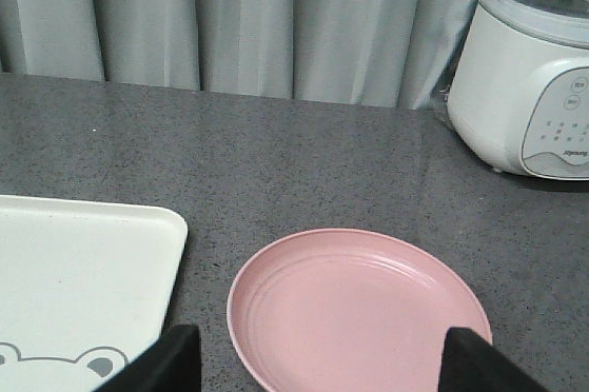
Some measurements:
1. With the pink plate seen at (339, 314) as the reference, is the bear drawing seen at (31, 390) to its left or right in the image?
left
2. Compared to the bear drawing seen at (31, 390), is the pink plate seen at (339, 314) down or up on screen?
up
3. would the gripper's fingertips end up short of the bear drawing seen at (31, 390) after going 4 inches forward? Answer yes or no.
yes
